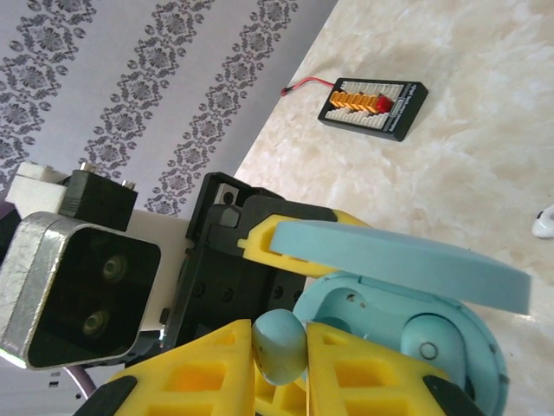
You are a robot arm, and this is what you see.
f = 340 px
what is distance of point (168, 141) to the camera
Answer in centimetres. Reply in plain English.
Point (168, 141) sits 61.9 centimetres from the camera.
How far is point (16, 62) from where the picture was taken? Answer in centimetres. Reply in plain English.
The camera sees point (16, 62) at a depth of 47.0 centimetres.
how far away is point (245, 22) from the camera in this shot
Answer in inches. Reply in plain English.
The camera is separated from point (245, 22) by 23.2 inches.
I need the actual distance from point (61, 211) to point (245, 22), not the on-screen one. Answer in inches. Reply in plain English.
The 3D distance between point (61, 211) and point (245, 22) comes to 22.9 inches.
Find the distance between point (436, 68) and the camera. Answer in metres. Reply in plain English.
From the viewpoint of this photo, point (436, 68) is 0.394 metres away.
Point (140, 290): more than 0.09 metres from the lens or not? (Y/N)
Y
